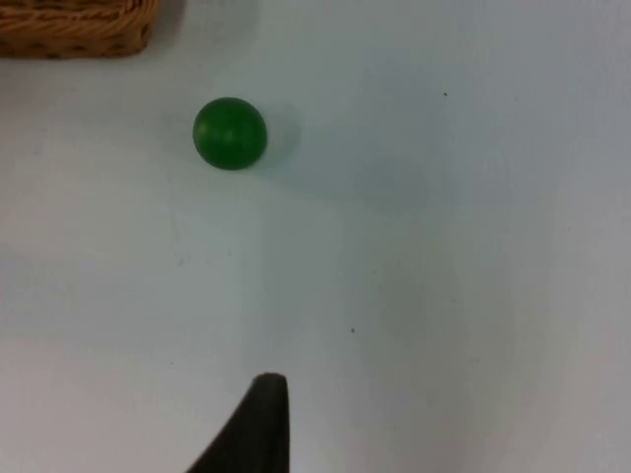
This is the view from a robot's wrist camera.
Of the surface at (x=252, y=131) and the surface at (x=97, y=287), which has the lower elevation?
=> The surface at (x=97, y=287).
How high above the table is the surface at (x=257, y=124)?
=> Roughly 0.030 m.
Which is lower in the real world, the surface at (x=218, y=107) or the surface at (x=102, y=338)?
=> The surface at (x=102, y=338).
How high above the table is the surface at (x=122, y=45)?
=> Roughly 0.025 m.
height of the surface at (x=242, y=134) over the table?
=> Roughly 0.035 m.
